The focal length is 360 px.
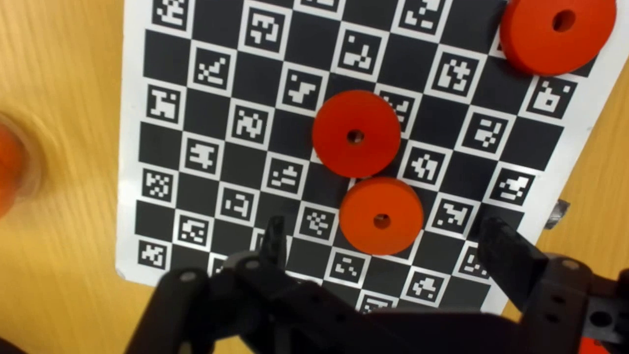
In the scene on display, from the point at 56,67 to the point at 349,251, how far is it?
0.160 meters

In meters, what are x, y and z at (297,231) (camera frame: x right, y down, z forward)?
(-0.009, 0.026, 0.176)

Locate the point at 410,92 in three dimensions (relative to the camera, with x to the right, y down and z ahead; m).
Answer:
(0.039, -0.036, 0.151)

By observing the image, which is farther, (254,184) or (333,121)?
(254,184)

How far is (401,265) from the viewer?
0.582 ft

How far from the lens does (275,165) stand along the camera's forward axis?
166 mm

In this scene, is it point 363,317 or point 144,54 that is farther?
point 144,54

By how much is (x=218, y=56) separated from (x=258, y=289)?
100 millimetres

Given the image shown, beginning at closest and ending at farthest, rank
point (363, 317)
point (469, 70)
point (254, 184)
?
point (363, 317), point (469, 70), point (254, 184)

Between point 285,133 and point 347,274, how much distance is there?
7.7 cm

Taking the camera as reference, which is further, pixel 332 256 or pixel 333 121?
pixel 332 256

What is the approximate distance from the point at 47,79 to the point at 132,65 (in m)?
0.045

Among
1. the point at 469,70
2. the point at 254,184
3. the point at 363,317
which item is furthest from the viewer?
the point at 254,184

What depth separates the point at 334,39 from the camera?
14.6cm

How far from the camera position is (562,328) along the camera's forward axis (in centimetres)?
8.1

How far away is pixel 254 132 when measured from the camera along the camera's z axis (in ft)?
0.531

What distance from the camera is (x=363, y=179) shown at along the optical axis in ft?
0.531

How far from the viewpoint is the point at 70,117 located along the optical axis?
0.172 metres

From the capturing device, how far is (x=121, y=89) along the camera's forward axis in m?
0.161

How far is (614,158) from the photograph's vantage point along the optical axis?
0.573ft

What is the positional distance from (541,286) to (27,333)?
0.889 ft

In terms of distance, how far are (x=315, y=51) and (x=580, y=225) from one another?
161mm

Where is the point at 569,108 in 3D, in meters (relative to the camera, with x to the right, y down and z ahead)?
(0.103, -0.029, 0.147)
